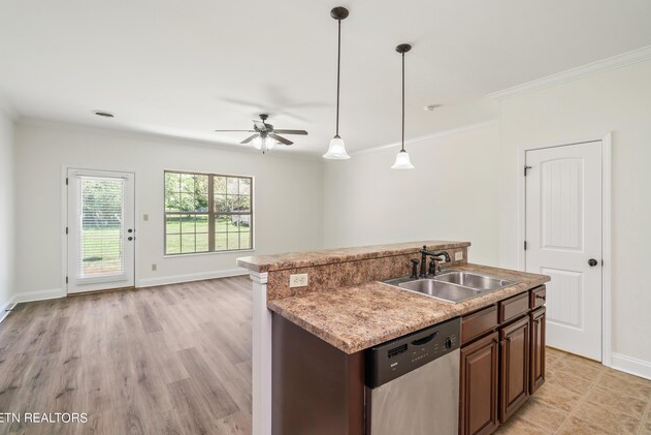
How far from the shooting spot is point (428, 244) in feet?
8.87

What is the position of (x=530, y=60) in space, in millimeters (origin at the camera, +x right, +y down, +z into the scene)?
(1848, -1411, 2726)

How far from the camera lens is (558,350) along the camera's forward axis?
10.1 feet

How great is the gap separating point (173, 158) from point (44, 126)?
6.03 feet

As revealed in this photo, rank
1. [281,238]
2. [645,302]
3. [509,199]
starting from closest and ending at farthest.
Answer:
[645,302] → [509,199] → [281,238]

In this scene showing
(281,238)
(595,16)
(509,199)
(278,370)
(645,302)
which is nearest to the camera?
(278,370)

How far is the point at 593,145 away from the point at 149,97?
4770 millimetres

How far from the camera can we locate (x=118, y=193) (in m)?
5.27

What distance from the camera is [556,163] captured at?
307 centimetres

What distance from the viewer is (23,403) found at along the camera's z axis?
2190 millimetres

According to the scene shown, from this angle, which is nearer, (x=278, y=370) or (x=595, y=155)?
(x=278, y=370)

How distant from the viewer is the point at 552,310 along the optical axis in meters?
3.11

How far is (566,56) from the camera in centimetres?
265

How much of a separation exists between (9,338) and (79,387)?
173 centimetres

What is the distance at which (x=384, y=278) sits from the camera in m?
2.17

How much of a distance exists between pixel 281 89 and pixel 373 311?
2775 millimetres

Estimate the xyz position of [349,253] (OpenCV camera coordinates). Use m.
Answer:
(0.16, 0.24, 2.03)

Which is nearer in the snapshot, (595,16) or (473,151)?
(595,16)

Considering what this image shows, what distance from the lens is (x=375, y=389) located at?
1200 mm

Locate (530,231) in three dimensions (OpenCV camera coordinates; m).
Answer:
(2.21, 0.16, 3.26)

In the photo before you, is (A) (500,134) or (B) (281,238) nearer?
(A) (500,134)

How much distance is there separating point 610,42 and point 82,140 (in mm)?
6752

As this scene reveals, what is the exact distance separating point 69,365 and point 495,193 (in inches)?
211
